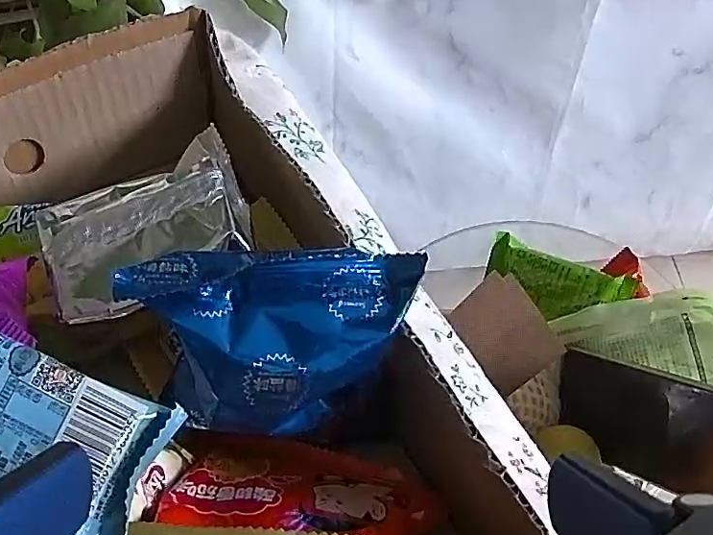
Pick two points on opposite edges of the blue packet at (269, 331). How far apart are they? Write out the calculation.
True size ≈ 5.6 cm
Endpoints: (268, 252), (272, 435)
Size in pixels = √((272 - 268)² + (435 - 252)²) = 183 px
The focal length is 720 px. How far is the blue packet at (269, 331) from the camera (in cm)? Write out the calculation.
Depth = focal length × true size / size in pixels = 720 × 5.6 / 183 = 22.0 cm
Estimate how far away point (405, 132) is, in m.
0.534
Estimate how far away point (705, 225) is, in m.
0.640
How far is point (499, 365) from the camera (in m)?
0.475
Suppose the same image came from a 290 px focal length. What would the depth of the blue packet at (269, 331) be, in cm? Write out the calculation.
Depth = focal length × true size / size in pixels = 290 × 5.6 / 183 = 8.9 cm
